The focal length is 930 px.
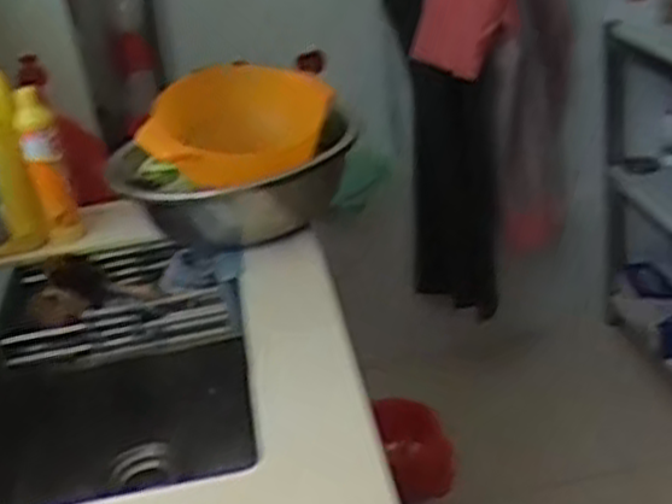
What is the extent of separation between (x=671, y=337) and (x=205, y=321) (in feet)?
5.311

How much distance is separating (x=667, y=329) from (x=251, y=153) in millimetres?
1536

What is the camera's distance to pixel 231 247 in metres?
1.269

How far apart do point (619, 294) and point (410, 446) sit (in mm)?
814

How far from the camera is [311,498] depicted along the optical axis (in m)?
0.812

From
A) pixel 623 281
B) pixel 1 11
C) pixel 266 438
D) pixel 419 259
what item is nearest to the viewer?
pixel 266 438

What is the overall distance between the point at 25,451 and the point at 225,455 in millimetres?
301

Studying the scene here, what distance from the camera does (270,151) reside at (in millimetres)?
1329

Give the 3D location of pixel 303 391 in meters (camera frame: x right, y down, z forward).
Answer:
(-0.033, 0.140, 0.935)

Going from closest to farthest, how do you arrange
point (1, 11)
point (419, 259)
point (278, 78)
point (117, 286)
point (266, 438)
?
point (266, 438), point (278, 78), point (117, 286), point (1, 11), point (419, 259)

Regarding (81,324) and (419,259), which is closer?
(81,324)

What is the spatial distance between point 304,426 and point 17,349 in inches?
21.01

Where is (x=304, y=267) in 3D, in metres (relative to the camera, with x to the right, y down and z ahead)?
(-0.040, 0.019, 1.174)

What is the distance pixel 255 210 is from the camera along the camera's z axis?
3.951ft

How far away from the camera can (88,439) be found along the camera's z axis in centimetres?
133.9

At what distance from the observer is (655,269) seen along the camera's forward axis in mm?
2339

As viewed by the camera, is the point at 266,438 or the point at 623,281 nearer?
the point at 266,438

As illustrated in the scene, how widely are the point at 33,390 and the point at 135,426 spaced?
0.164 m

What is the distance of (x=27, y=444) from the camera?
1292mm

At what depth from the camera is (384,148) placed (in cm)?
178.8

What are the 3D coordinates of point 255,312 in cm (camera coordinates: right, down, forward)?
(-9.5, 7.2, 109.6)

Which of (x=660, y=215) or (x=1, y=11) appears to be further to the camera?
(x=660, y=215)

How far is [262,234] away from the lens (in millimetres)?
1230
